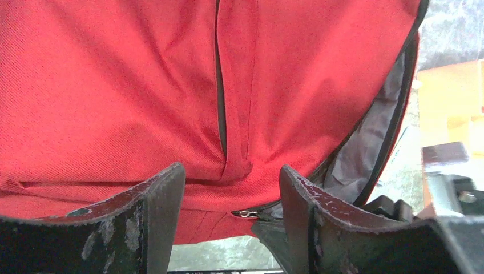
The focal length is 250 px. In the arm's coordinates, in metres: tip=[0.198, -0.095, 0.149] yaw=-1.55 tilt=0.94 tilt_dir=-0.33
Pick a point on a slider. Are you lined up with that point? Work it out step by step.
Slider: at (247, 214)
Spot straight below the gripper: (202, 157)
Error right in the picture ≈ 0.061 m
Error up in the picture ≈ -0.067 m
Picture right, in the arm's axes = (cos(yaw), sin(yaw)) = (cos(-1.55), sin(-1.55)) = (0.021, -1.000)
Picture up, in the arm's axes = (-sin(yaw), cos(yaw)) = (1.000, 0.021)
Move = error right * picture right + error up * picture up = 0.061 * (0.021, -1.000) + (-0.067) * (1.000, 0.021) = (-0.066, -0.062) m
Target = tip + move = (0.198, -0.095) + (-0.066, -0.062) = (0.132, -0.157) m
Length of the move = sqrt((-0.066)^2 + (-0.062)^2) = 0.091 m
Lined up (within 0.02 m)? 0.091 >= 0.02, so no
